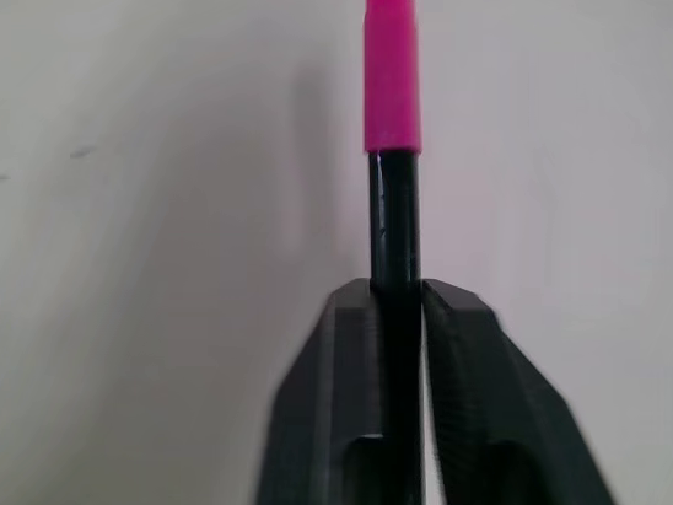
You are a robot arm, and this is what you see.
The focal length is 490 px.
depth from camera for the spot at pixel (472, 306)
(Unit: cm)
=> 7.8 centimeters
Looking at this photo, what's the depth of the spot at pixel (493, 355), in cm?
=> 6.8 centimeters
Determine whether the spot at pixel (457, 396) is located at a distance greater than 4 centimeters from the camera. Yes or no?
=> yes
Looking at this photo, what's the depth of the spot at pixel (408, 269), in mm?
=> 91 millimeters
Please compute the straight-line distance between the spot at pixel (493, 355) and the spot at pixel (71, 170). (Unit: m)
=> 0.130 meters
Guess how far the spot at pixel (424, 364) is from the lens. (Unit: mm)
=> 89 millimeters
